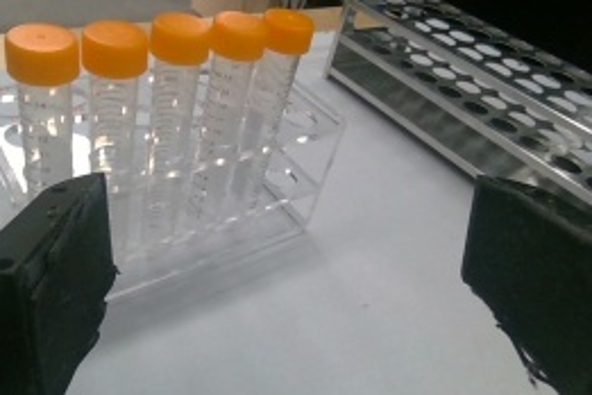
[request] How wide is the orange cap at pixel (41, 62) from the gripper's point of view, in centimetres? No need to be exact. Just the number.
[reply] 2
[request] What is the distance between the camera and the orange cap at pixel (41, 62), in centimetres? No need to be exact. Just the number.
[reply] 14
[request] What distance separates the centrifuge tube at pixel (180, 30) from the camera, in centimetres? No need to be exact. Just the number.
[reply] 16
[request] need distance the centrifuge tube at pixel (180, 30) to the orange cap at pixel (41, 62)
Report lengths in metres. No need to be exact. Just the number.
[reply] 0.05
